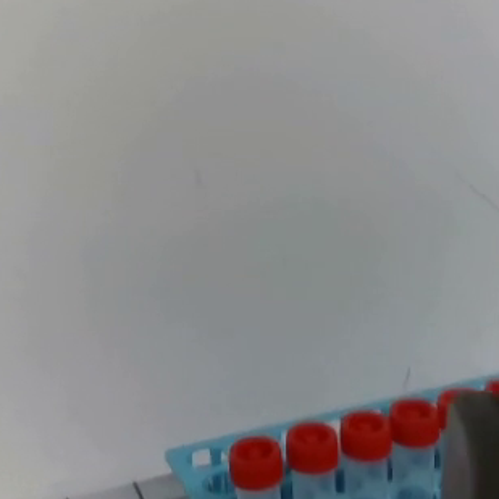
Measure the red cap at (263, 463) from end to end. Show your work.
Real size ≈ 2.9 cm
Endpoints: (230, 463), (281, 463)
Size in pixels = 281 - 230 = 51 px
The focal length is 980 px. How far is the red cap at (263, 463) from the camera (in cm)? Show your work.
Distance = focal length × real size / size in pixels = 980 × 2.9 / 51 = 55.7 cm
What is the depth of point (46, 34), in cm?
61.0
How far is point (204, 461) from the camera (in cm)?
66.4
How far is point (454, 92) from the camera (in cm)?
72.5
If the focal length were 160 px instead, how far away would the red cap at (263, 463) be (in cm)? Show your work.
Distance = focal length × real size / size in pixels = 160 × 2.9 / 51 = 9.1 cm
